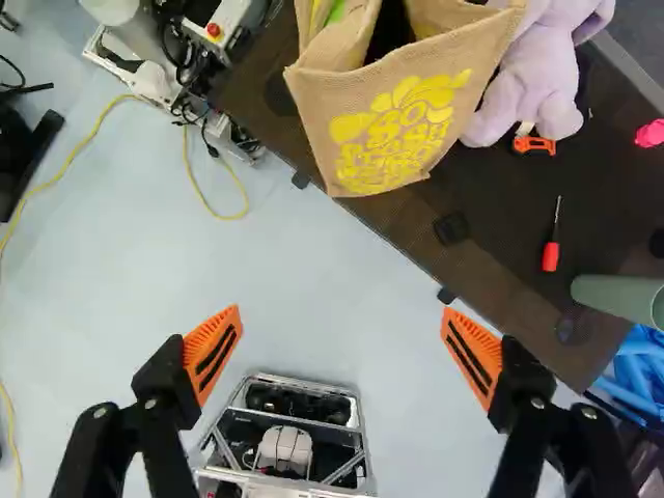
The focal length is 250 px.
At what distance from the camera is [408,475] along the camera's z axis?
4.233 feet

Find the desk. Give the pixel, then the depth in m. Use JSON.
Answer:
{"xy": [467, 198], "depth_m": 0.547}

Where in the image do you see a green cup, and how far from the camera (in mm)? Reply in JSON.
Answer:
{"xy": [617, 297], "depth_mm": 462}

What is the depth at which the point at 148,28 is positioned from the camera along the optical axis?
1.909 feet

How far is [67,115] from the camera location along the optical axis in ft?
3.693

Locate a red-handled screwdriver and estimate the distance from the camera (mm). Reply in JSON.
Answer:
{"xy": [550, 256], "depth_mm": 536}

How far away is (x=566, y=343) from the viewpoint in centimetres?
57.5

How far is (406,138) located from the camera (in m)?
0.335

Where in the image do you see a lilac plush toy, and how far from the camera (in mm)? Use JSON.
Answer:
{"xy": [534, 78], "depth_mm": 411}

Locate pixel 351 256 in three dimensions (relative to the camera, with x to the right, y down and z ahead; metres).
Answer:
(0.043, -0.013, 1.193)

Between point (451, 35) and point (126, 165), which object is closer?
point (451, 35)

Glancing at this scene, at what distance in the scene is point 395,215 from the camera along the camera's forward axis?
0.549 metres

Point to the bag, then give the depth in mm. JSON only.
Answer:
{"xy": [389, 115], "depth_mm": 280}

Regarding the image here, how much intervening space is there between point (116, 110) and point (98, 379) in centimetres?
130.9

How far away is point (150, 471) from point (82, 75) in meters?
1.824

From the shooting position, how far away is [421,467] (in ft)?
4.222

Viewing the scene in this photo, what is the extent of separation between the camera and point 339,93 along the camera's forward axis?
0.749 feet

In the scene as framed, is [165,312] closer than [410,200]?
No

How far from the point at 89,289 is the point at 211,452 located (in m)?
1.029

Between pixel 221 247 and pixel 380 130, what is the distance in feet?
3.550

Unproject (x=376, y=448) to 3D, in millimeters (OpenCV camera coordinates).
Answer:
(174, 973, 1275)

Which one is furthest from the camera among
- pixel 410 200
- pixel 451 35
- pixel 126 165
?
pixel 126 165
